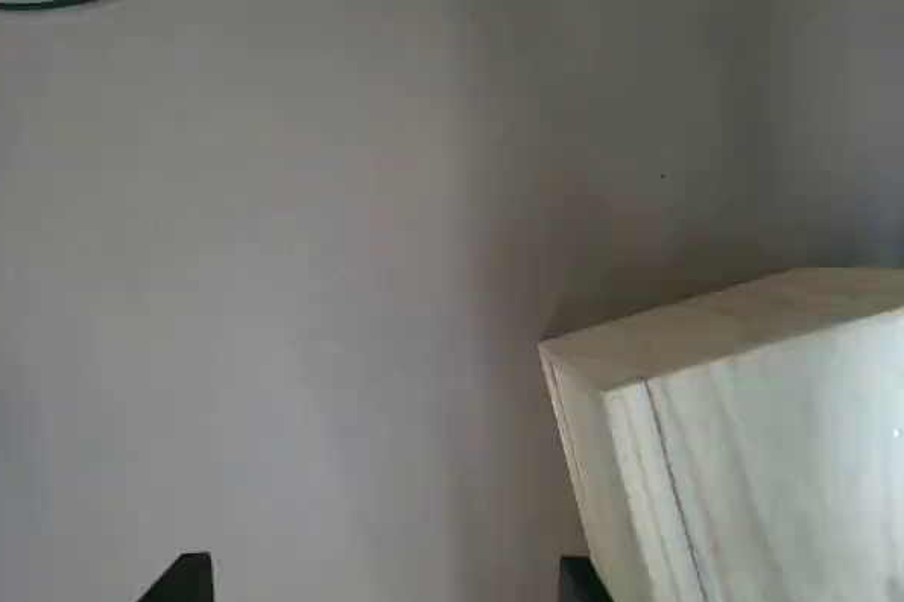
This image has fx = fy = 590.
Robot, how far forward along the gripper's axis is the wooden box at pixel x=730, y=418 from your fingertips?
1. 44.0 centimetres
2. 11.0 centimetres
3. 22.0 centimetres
3. 22.0 centimetres

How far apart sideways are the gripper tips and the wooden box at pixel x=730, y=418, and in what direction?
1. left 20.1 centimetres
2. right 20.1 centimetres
2. right 20.1 centimetres

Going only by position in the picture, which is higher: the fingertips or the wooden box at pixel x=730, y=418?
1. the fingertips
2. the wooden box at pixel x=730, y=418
2. the wooden box at pixel x=730, y=418

